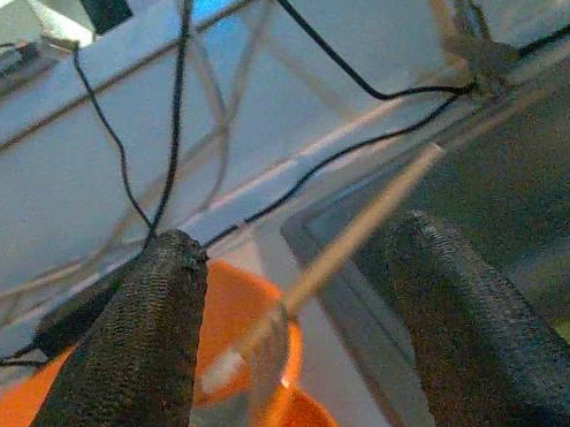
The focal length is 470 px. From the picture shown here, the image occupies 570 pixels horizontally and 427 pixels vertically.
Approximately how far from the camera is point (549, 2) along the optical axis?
0.521 metres

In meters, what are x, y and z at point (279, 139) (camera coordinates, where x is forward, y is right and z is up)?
(0.503, -0.007, 0.079)

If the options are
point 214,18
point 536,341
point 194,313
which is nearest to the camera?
point 536,341

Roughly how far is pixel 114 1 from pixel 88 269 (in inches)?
11.19

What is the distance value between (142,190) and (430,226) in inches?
16.52

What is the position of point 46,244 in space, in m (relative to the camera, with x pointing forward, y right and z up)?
(0.478, -0.251, -0.033)

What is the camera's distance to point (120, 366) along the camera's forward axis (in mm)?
63

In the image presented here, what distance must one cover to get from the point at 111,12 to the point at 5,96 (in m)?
0.140

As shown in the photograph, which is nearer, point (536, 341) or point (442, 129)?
point (536, 341)

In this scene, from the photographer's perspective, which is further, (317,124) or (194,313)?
(317,124)

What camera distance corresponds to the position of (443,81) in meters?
0.504

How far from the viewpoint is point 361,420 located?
20.6cm

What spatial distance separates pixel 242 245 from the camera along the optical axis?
0.463m

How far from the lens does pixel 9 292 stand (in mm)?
485

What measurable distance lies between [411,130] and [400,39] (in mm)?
94

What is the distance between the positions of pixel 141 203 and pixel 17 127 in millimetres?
135

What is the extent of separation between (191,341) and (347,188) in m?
0.382

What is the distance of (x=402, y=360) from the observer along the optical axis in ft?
0.743

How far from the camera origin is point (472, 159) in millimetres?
450

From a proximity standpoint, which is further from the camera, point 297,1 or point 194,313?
point 297,1

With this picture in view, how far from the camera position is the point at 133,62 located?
1.414 ft

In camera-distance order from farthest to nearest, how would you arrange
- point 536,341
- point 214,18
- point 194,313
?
point 214,18
point 194,313
point 536,341

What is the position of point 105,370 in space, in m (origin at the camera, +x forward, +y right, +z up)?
(0.063, -0.025, -0.022)
